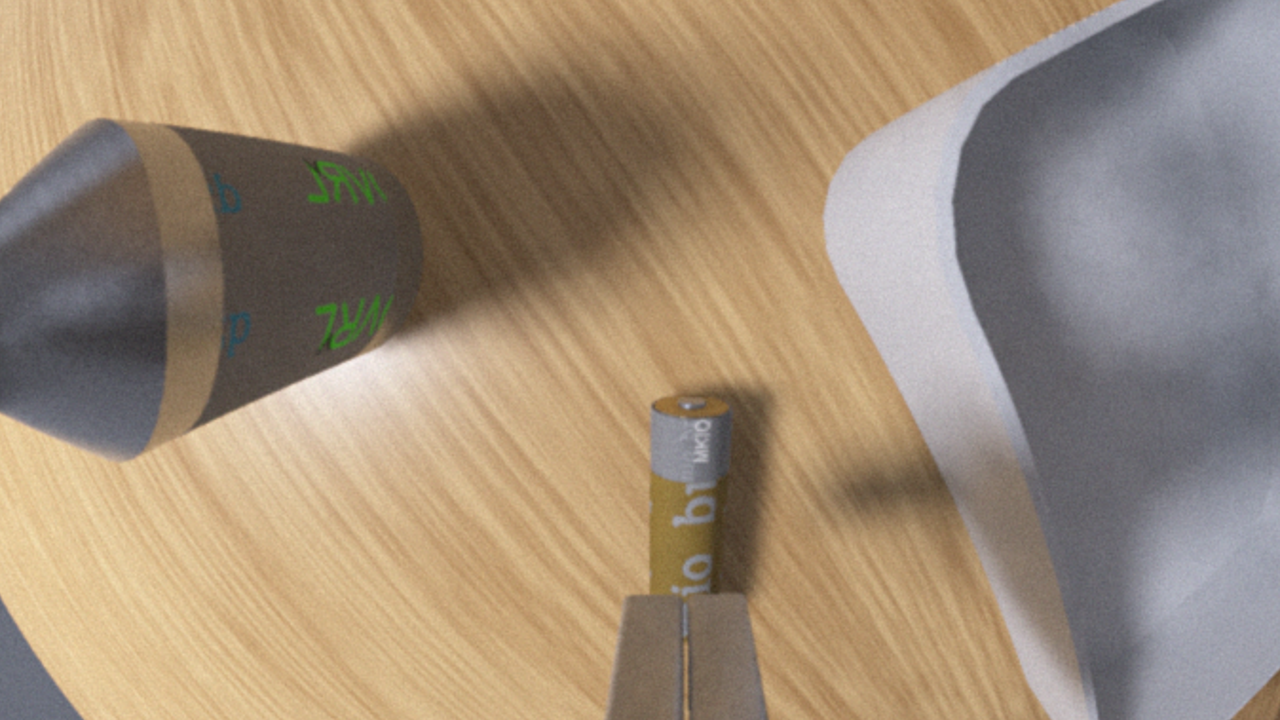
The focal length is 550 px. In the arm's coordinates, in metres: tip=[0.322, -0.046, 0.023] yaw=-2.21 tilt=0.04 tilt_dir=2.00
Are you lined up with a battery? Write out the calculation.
Battery: at (688, 494)
Going straight down, the gripper lands at: (687, 546)
Offset right in the image ≈ 0.000 m
Offset up in the image ≈ 0.015 m
Image right, in the arm's axes = (cos(yaw), sin(yaw)) = (cos(-2.21), sin(-2.21)) = (-0.597, -0.803)
Image up, in the arm's axes = (-sin(yaw), cos(yaw)) = (0.803, -0.597)
Move = offset right × image right + offset up × image up = 0.000 × (-0.597, -0.803) + 0.015 × (0.803, -0.597) = (0.012, -0.009) m
New position = tip + move = (0.322, -0.046) + (0.012, -0.009) = (0.334, -0.055) m
Distance to move = √(0.012² + (-0.009)²) = 0.015 m
Lined up (within 0.02 m)? 0.015 < 0.02, so yes
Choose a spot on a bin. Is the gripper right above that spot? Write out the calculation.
Bin: at (1140, 344)
Going straight down, the gripper lands at: (687, 546)
Offset right in the image ≈ 0.155 m
Offset up in the image ≈ 0.052 m
Image right, in the arm's axes = (cos(yaw), sin(yaw)) = (cos(-2.21), sin(-2.21)) = (-0.597, -0.803)
Image up, in the arm's axes = (-sin(yaw), cos(yaw)) = (0.803, -0.597)
Move = offset right × image right + offset up × image up = 0.155 × (-0.597, -0.803) + 0.052 × (0.803, -0.597) = (-0.051, -0.156) m
New position = tip + move = (0.322, -0.046) + (-0.051, -0.156) = (0.271, -0.202) m
Distance to move = √((-0.051)² + (-0.156)²) = 0.164 m
Lined up (within 0.02 m)? 0.164 ≥ 0.02, so no
